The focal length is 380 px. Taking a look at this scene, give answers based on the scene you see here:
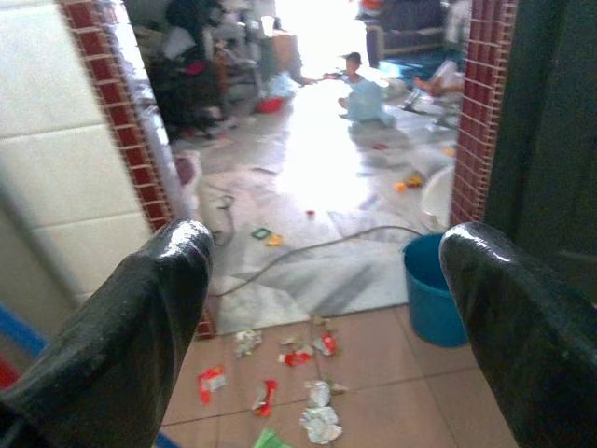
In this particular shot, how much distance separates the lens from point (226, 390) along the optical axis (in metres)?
1.063

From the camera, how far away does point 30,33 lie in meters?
0.787

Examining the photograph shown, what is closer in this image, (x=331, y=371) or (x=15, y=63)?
(x=15, y=63)

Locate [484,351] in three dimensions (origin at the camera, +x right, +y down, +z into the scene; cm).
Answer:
(4.0, 2.8, 8.2)

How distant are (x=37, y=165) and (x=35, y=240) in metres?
0.204

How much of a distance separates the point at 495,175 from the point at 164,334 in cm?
114.6

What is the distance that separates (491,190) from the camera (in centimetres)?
108.0

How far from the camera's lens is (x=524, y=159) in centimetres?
102.8

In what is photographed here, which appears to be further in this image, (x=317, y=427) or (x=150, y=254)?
(x=317, y=427)

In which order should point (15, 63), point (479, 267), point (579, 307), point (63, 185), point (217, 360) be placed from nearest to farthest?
point (579, 307) < point (479, 267) < point (15, 63) < point (63, 185) < point (217, 360)

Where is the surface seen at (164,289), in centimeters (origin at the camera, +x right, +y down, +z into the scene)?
(-2.6, 1.2, 7.2)

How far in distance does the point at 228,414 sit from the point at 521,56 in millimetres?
1164

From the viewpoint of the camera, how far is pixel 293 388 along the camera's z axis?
41.10 inches

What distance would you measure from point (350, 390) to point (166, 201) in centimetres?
70.7

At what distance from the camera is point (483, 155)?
3.406ft

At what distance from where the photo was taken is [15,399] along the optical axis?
50mm

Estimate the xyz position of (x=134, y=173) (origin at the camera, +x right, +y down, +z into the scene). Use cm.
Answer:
(-41.8, -13.0, 95.0)

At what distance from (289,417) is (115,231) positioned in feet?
2.230

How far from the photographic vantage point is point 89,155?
3.039 ft

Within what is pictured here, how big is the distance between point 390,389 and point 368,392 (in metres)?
0.058

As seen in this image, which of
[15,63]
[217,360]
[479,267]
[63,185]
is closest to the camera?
[479,267]

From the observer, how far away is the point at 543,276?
0.070 m
